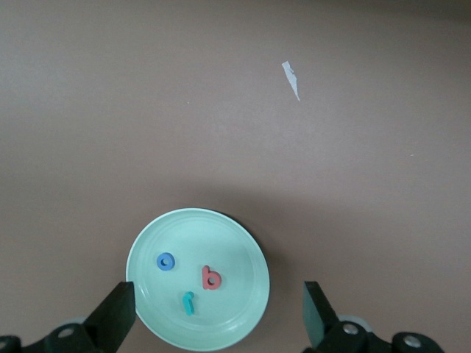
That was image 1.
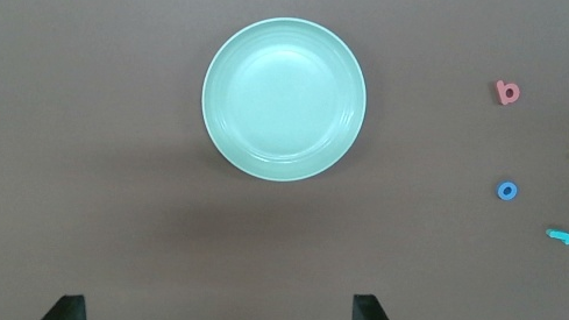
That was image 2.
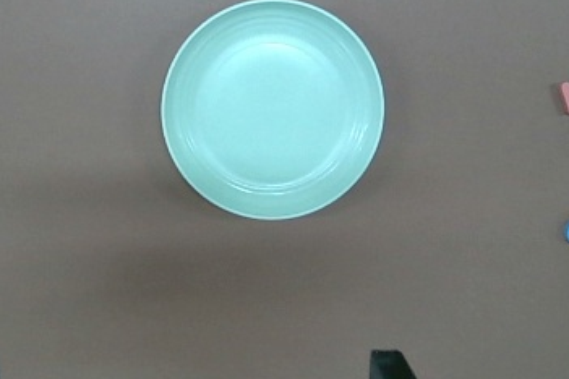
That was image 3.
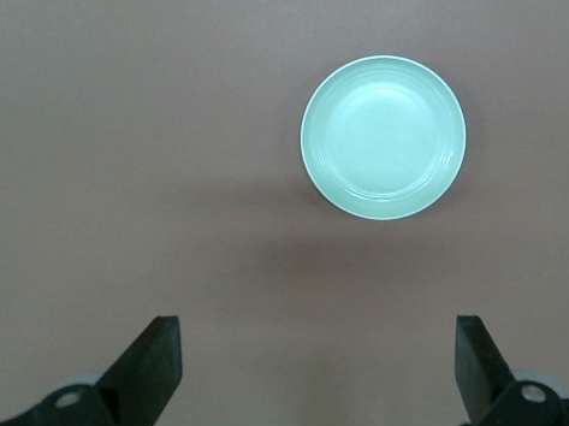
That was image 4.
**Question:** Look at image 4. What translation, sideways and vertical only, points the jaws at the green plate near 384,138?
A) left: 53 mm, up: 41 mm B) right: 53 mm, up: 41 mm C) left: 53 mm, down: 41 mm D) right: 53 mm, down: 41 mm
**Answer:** B) right: 53 mm, up: 41 mm

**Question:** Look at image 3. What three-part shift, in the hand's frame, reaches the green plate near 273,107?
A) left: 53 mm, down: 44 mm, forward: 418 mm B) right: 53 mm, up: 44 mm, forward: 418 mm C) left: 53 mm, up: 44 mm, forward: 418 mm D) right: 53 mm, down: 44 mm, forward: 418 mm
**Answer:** B) right: 53 mm, up: 44 mm, forward: 418 mm

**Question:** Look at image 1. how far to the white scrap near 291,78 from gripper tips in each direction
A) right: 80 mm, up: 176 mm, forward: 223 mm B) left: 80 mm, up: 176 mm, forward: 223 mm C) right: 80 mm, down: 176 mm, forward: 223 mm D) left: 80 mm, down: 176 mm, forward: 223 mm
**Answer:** A) right: 80 mm, up: 176 mm, forward: 223 mm

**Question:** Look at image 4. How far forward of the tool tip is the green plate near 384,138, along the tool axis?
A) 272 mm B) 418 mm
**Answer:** B) 418 mm

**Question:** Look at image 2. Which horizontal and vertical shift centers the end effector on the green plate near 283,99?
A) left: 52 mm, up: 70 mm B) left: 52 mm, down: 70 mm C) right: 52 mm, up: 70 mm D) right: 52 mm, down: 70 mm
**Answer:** C) right: 52 mm, up: 70 mm

